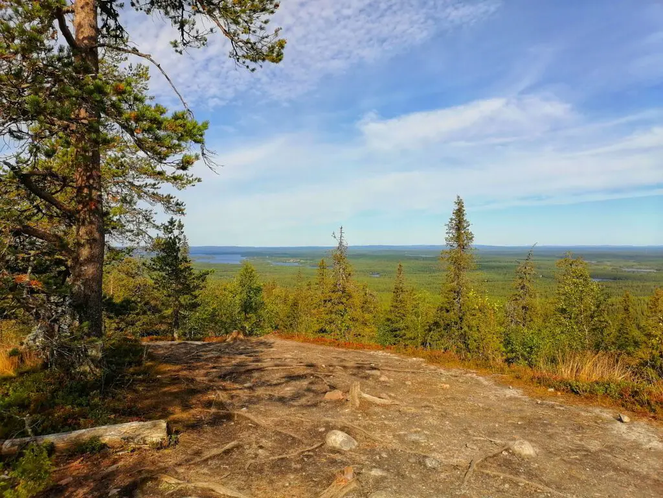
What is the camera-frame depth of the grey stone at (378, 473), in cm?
445.7
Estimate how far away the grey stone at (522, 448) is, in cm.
507.8
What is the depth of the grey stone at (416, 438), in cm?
557.8
